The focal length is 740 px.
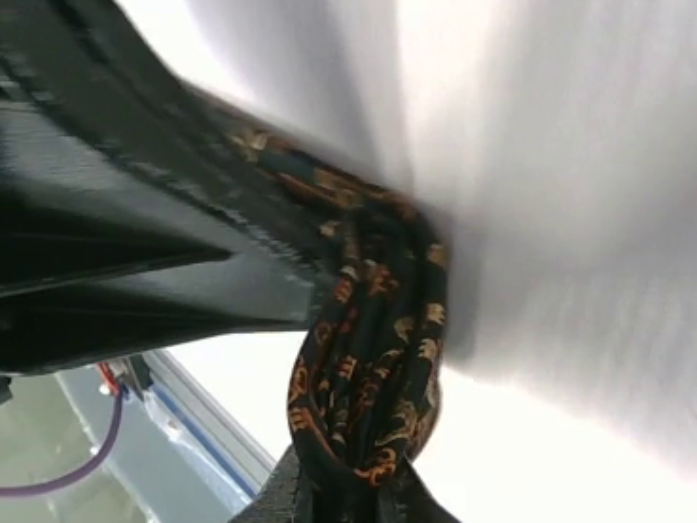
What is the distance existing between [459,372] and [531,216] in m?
0.063

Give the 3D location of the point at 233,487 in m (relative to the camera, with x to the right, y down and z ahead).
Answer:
(-0.072, 0.142, 0.452)

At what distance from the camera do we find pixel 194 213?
15.0 centimetres

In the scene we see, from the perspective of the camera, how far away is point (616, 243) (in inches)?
5.55

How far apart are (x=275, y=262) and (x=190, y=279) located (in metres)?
0.019

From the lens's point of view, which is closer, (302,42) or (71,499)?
(302,42)

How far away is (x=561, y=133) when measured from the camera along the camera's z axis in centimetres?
13.9

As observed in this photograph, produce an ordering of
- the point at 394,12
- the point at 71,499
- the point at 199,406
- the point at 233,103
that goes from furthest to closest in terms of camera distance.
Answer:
the point at 71,499, the point at 199,406, the point at 233,103, the point at 394,12

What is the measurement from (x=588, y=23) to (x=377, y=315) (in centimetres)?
6.9

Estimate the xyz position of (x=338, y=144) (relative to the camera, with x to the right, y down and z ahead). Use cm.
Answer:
(-0.3, -3.0, 19.9)

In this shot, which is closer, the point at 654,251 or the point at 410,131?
the point at 654,251

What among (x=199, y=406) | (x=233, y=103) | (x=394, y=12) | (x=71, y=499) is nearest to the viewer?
(x=394, y=12)

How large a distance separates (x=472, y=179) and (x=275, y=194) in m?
0.043

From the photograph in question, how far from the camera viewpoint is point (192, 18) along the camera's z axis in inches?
8.83

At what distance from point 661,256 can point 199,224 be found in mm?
90

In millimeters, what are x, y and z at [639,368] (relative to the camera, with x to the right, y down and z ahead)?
(61, 23, 152)

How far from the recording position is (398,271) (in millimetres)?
166

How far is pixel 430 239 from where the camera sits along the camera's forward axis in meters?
0.175

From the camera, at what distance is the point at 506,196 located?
0.519ft

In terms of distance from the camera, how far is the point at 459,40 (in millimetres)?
148

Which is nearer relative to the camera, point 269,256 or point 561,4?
point 561,4

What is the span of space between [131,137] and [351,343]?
6.0cm

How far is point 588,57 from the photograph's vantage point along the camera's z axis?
12.7 centimetres
